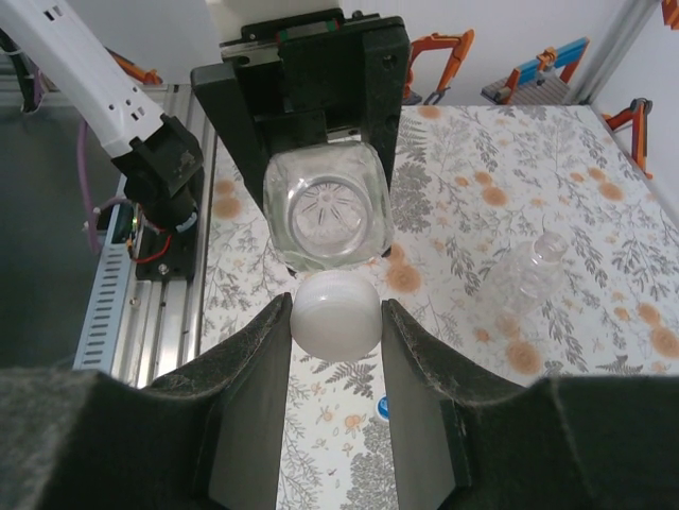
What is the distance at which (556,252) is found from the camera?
15.64 inches

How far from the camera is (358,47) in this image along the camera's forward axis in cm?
20.2

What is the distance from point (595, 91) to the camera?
838 millimetres

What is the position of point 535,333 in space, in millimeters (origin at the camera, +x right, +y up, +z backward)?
(242, -99, -519)

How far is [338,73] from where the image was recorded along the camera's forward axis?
8.42 inches

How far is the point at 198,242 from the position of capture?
0.557 meters

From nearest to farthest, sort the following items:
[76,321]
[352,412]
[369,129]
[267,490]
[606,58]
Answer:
[267,490] < [369,129] < [352,412] < [76,321] < [606,58]

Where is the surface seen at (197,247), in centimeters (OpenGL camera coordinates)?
(-19.1, 0.8, -55.4)

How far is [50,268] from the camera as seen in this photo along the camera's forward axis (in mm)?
519

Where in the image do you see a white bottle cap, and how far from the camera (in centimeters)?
[334,312], 13.5 centimeters

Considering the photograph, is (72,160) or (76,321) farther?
(72,160)

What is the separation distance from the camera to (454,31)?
731 millimetres

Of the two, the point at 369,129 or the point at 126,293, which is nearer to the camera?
the point at 369,129

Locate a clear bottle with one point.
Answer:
[536, 266]

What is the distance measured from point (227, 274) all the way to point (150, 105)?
214 mm

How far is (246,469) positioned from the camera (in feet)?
0.251

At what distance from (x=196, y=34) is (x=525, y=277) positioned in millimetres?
632

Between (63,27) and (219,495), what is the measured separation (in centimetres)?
46.2

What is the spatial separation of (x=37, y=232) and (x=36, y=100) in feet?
0.896
